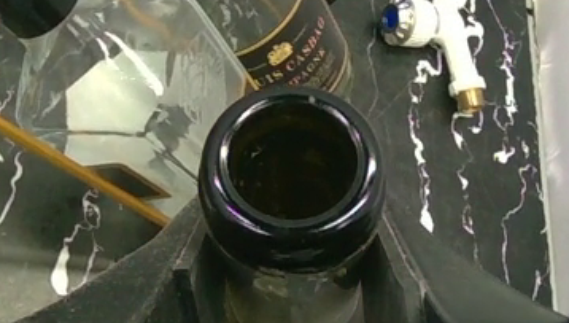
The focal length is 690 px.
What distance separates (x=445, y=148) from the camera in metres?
0.514

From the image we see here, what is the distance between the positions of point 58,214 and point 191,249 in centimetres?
30.1

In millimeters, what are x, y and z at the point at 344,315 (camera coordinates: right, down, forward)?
(12, 30, 138)

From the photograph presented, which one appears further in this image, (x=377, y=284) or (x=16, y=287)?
(x=16, y=287)

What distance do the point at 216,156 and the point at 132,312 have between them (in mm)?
36

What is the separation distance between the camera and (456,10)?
0.540 m

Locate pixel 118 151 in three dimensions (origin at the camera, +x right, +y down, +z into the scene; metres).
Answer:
(-0.060, -0.004, 0.253)

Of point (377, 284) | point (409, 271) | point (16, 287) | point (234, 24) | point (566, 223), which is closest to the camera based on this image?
point (409, 271)

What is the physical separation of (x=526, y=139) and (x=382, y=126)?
0.445 ft

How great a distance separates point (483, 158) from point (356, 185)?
1.436 ft

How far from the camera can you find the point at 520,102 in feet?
1.837

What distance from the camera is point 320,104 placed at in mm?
118

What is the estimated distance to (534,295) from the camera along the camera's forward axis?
19.87 inches

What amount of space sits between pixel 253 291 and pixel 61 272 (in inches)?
11.37

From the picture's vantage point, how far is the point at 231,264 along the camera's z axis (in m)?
0.118

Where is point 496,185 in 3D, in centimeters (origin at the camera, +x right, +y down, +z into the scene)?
(16.2, 1.8, 52.2)

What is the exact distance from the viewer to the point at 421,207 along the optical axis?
0.490 m

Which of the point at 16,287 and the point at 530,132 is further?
the point at 530,132

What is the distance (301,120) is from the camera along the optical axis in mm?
121

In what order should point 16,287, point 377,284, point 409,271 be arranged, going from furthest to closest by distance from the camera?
1. point 16,287
2. point 377,284
3. point 409,271

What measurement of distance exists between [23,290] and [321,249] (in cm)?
30.7

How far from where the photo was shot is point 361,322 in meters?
0.144
